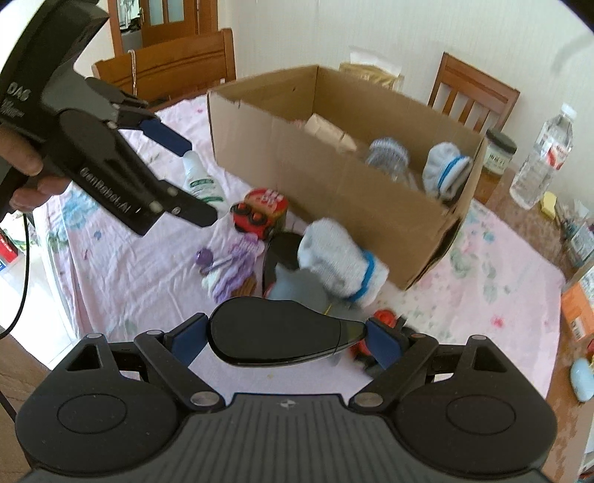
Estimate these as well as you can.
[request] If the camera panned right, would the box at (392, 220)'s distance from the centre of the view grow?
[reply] No
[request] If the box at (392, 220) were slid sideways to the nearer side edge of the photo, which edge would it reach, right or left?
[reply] Right
